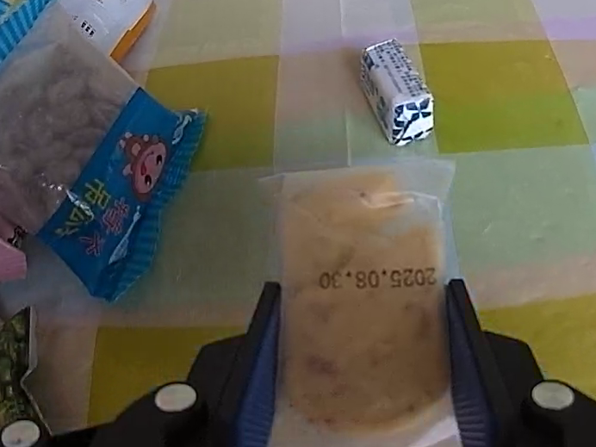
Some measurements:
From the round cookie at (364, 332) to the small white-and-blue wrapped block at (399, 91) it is 8.6cm.
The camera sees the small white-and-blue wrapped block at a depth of 16.9cm.
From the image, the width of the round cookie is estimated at 3.4cm.
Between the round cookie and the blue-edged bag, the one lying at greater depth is the blue-edged bag.
